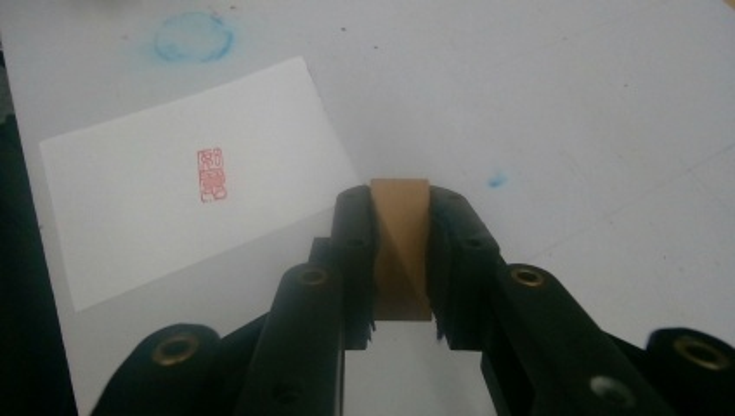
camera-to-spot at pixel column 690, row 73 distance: 266 mm
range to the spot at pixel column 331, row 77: 237 mm
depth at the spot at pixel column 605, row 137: 236 mm
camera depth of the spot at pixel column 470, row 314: 79 mm
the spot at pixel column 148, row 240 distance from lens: 185 mm
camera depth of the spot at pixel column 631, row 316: 190 mm
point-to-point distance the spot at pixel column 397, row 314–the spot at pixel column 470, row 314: 23 mm
